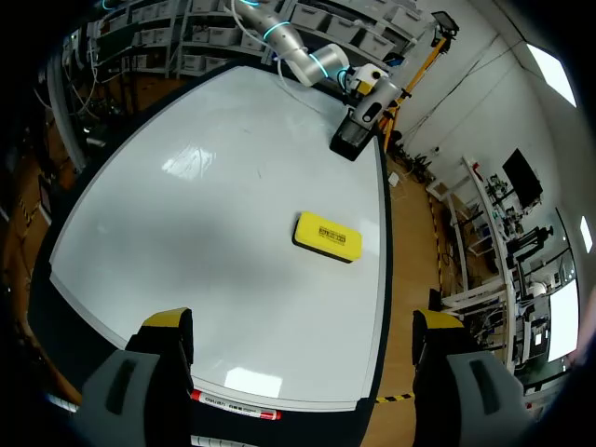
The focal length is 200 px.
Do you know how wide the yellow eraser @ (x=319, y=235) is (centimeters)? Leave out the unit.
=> 5.5
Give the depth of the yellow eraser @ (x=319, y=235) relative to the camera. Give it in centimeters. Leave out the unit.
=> 28.9
